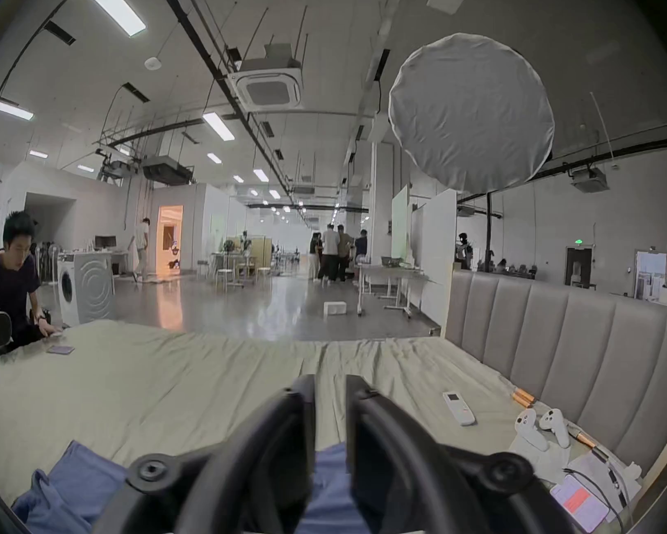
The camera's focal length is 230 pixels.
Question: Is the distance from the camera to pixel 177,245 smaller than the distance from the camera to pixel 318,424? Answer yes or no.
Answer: No.

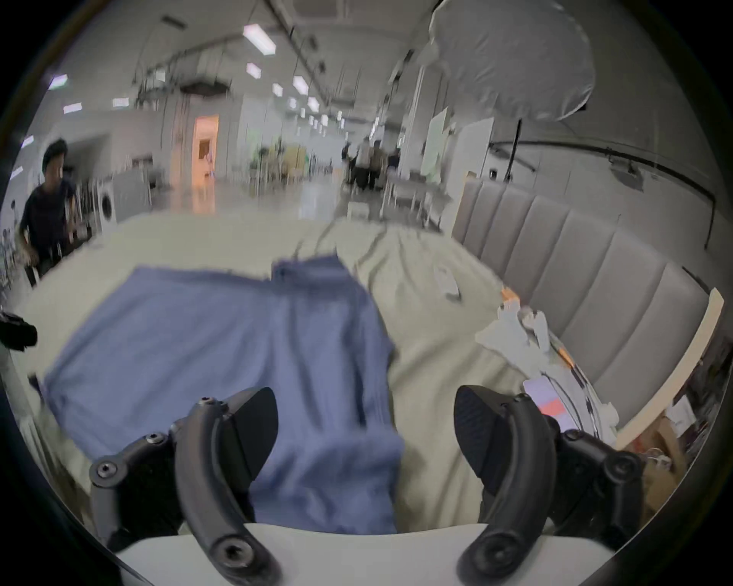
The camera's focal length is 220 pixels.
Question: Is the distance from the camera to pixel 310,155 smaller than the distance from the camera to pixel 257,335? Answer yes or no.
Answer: No.

